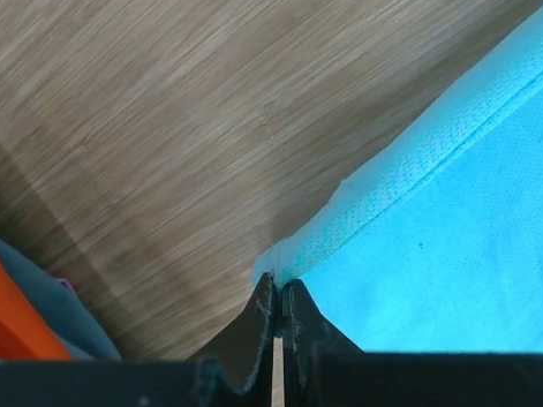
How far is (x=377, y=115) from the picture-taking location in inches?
6.83

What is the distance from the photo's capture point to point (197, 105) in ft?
0.621

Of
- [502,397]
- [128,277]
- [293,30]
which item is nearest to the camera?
[502,397]

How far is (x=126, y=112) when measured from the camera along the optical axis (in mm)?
197

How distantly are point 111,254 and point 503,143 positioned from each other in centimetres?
17.8

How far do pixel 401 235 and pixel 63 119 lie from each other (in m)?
0.154

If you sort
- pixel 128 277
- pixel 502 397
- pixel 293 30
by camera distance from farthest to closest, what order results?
1. pixel 128 277
2. pixel 293 30
3. pixel 502 397

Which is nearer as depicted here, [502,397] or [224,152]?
[502,397]

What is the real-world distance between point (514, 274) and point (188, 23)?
0.163 metres

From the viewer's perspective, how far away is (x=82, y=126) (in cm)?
20.4

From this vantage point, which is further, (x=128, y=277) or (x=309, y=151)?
(x=128, y=277)

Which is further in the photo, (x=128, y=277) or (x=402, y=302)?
(x=128, y=277)

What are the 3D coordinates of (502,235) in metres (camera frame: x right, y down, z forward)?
(0.090, 0.013, 0.172)

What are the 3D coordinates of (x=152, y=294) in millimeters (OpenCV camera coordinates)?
(-58, 45, 221)

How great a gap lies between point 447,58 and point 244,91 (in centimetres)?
7.7

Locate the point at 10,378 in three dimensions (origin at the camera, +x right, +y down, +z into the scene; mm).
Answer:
(-19, 13, 33)

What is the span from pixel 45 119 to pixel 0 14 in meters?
0.045

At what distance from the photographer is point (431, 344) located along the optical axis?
0.628 ft

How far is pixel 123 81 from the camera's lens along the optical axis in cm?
19.4

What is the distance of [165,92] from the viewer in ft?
0.626

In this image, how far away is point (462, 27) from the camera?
15.9cm

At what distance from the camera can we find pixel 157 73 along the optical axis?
0.621 ft
